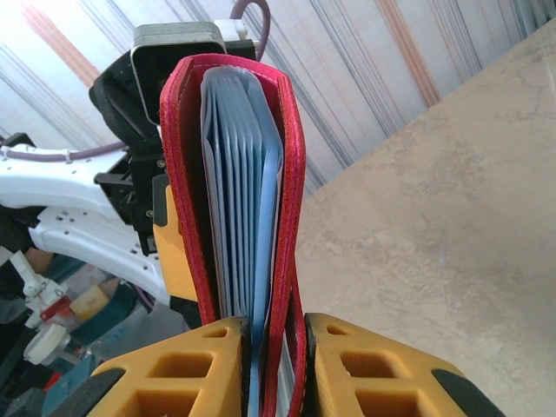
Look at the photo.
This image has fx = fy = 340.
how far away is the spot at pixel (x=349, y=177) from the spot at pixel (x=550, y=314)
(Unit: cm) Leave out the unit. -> 41.5
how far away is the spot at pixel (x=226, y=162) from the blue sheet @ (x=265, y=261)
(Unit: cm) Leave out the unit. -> 2.2
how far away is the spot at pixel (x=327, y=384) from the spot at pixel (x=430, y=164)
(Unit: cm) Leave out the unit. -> 55.2
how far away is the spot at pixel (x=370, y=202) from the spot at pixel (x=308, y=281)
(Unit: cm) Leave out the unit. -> 16.9
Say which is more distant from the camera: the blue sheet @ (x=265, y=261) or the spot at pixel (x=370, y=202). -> spot at pixel (x=370, y=202)
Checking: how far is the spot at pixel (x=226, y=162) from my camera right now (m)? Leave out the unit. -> 0.070
